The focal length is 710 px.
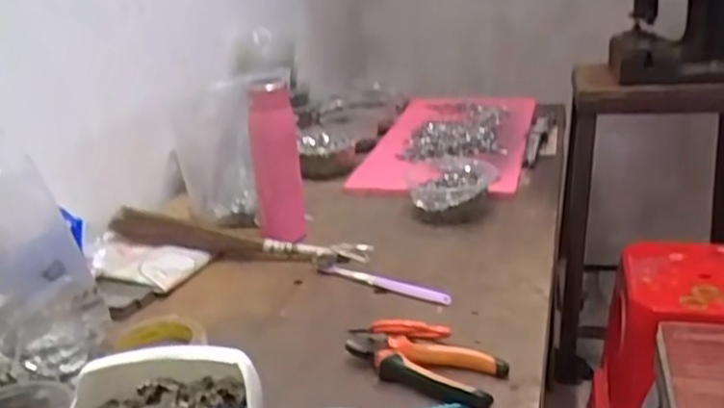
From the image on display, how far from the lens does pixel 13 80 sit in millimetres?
985

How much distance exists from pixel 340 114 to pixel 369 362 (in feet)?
2.918

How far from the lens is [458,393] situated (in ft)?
2.002

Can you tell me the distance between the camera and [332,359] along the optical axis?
69.0cm

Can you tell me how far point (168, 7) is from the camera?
1377mm

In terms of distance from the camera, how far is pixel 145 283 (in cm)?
84.6

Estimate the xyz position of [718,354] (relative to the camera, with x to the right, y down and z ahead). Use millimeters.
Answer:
(362, 153, 717)

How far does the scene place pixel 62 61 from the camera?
968 mm

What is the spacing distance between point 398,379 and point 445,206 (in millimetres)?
400

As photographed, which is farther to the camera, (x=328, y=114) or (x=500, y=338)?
(x=328, y=114)

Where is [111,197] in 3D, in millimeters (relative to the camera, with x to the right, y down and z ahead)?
(-389, -10, 1096)

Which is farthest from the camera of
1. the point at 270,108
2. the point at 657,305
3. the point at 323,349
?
the point at 657,305

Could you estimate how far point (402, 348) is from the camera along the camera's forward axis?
67.2 cm

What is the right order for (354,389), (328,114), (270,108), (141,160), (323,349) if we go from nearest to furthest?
(354,389), (323,349), (270,108), (141,160), (328,114)

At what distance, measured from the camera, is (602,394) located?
1.442 m

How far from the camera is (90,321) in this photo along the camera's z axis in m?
0.692

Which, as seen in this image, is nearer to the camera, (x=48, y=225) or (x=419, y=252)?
(x=48, y=225)

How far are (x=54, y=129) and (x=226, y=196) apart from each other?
0.272 meters

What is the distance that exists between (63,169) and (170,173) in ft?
0.539

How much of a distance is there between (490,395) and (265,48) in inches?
37.83

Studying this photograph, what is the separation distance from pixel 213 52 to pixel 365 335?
944 millimetres

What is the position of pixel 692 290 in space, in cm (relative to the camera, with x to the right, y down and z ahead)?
(60.7, 15.8, 129.6)

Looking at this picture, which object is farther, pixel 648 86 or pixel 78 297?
pixel 648 86
